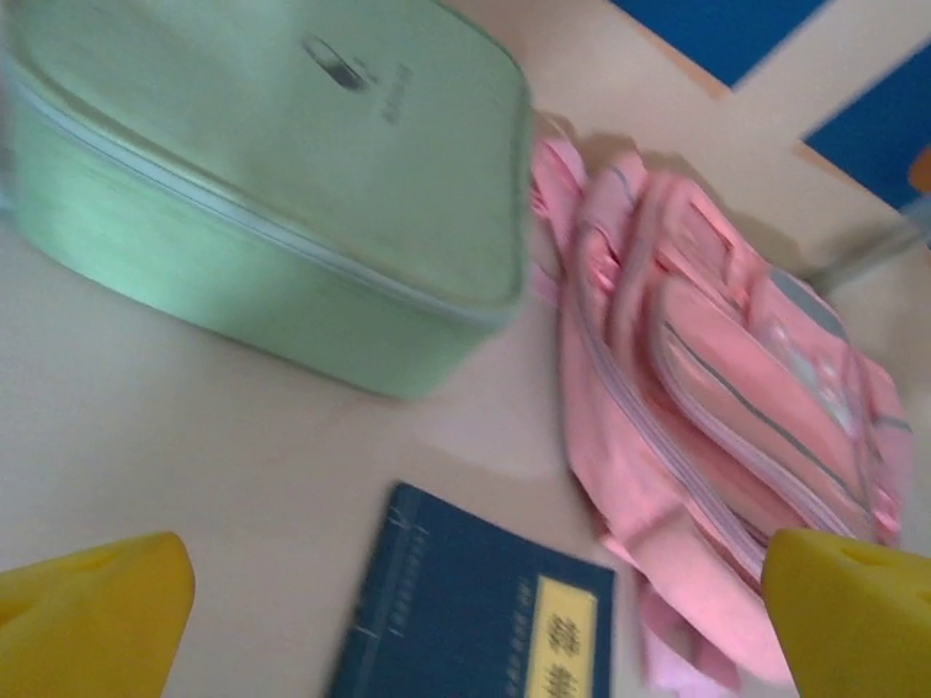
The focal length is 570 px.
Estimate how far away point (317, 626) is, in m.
0.233
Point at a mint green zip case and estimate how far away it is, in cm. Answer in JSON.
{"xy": [277, 189], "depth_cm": 21.7}
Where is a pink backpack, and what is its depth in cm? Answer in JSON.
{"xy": [713, 407], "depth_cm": 35.9}
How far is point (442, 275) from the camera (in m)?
0.246
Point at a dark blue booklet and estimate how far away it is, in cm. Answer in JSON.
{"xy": [466, 626], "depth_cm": 25.8}
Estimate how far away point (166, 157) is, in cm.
19.7
